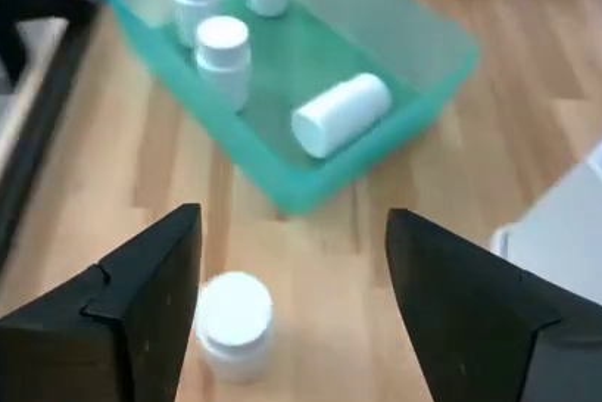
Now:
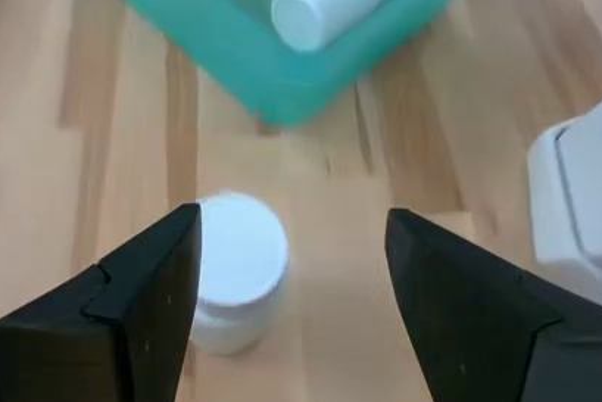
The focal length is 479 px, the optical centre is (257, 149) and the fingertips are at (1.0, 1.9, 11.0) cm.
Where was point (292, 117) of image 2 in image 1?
[300, 208]
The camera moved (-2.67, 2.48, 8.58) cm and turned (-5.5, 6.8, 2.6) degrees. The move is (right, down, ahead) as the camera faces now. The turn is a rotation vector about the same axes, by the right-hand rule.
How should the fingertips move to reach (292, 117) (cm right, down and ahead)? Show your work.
Match in image 1: (300, 208)
Lens distortion: small
Corrected for the turn = (300, 208) rotated by (5.5, -6.8, -2.6) degrees = (244, 161)
Parallax in x = 244 − 292 = -48 px
Pixels from centre = 244 − 257 = -13 px
Depth = (focal length × move right − pixels from centre × move ahead) / parallax = (479 × (-2.67) − (-13) × 8.58) / (-48) = (-1278.93 − (-111.54)) / (-48) = -1167.39 / (-48) = 24.3 cm
Right of the camera = (x − centre x) × depth / focal length = (292 − 257) × 24.3 / 479 = 1.8 cm
Down from the camera = (y − centre y) × depth / focal length = (117 − 149) × 24.3 / 479 = -1.6 cm
Offset = (right, down, depth) − fingertips = (1.8, -1.6, 24.3) − (1.0, 1.9, 11.0) = (0.8, -3.5, 13.3) cm
Would closing now pinch that exact spot? no
